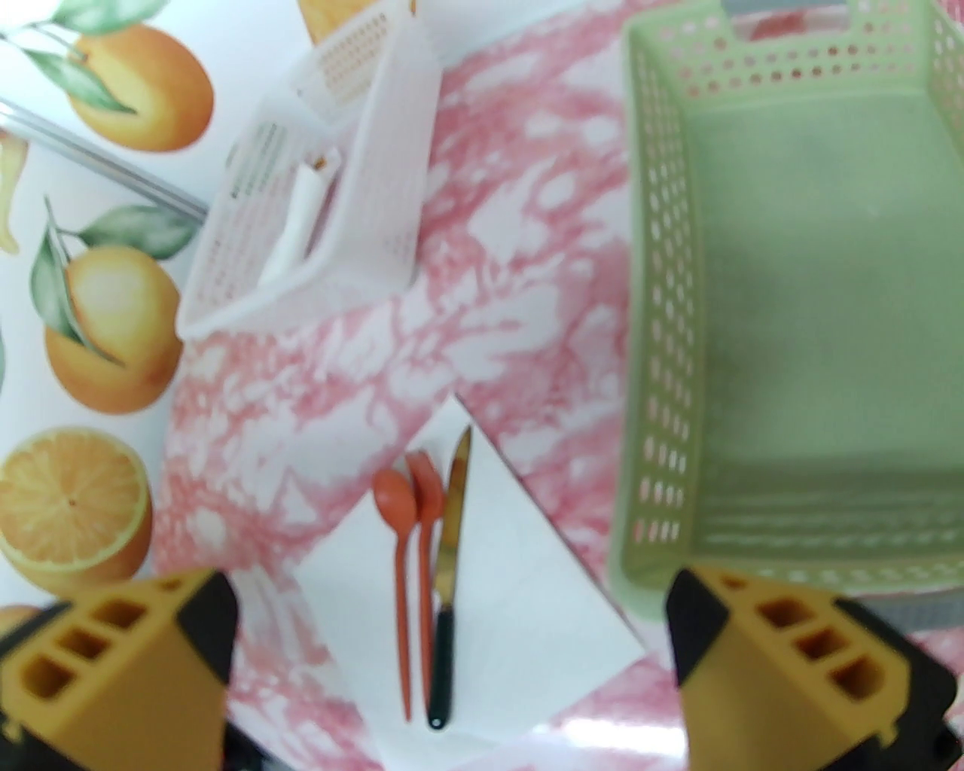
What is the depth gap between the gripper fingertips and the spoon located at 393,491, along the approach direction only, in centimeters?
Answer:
around 17.7 cm
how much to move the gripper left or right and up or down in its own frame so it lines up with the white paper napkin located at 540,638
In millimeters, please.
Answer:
right: 44 mm / down: 154 mm
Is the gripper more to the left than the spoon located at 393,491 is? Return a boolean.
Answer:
false
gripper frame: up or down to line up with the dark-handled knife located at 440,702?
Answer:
down
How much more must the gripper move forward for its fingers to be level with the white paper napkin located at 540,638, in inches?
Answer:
around 3.3 in
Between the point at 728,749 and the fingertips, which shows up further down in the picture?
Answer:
the point at 728,749
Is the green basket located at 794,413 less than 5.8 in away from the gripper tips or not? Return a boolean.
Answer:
false
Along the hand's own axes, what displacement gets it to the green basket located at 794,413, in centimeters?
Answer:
right: 15.5 cm / down: 2.2 cm / forward: 10.0 cm
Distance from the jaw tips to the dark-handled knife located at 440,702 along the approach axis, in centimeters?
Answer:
around 6.8 cm
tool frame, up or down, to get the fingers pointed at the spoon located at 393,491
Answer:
down
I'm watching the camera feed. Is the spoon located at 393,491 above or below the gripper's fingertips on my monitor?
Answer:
above
